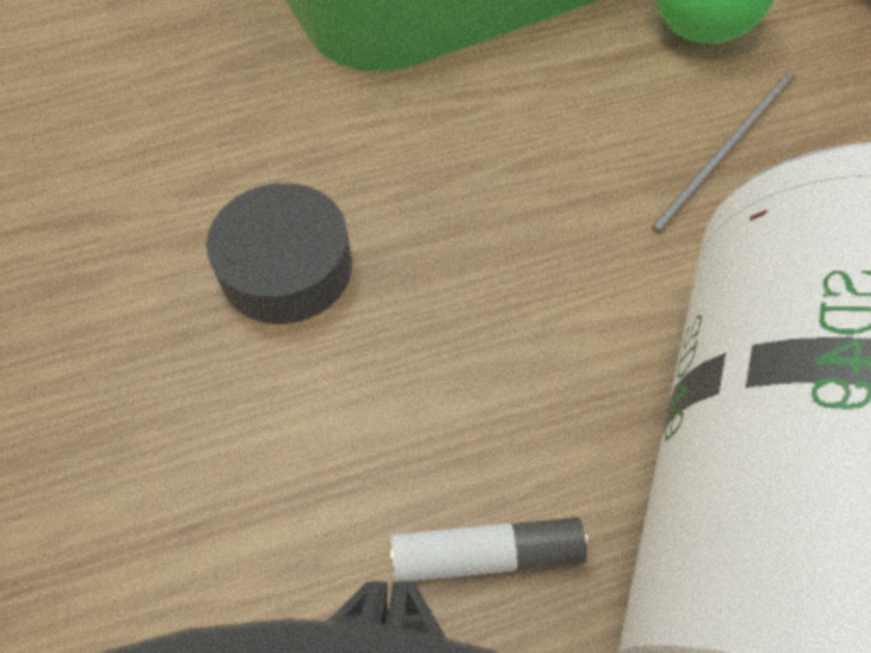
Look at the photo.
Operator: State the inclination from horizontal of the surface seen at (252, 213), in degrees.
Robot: 0°
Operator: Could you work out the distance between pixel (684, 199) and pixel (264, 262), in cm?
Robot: 12.5 cm
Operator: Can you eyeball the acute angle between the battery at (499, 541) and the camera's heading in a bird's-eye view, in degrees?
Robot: 85°
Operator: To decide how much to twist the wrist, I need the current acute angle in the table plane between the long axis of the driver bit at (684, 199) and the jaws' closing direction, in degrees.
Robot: 49°
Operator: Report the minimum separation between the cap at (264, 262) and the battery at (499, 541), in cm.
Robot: 6.6 cm
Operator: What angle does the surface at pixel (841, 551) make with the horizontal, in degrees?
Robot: 25°
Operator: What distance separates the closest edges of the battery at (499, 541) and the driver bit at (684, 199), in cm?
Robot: 9.2 cm
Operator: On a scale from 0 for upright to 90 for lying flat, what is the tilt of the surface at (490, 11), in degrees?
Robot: 0°
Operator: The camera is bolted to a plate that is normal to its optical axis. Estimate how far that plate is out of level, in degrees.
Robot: 30°
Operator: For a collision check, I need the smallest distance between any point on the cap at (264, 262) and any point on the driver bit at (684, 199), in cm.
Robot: 8.9 cm
